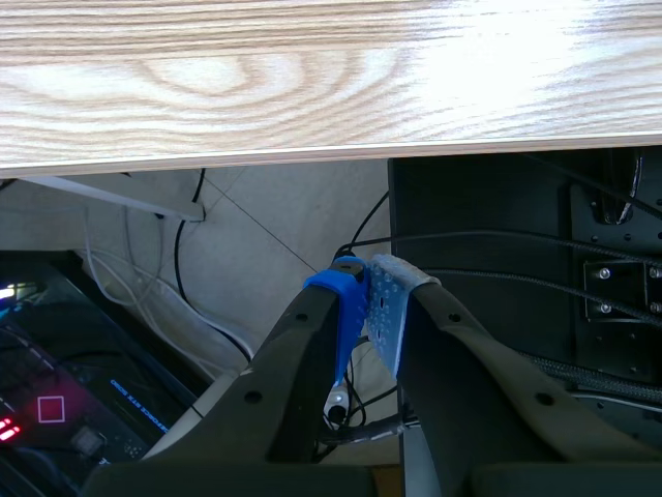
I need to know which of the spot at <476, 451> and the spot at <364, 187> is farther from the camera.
spot at <364, 187>
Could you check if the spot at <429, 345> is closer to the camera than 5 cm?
no
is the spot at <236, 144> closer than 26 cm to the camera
yes
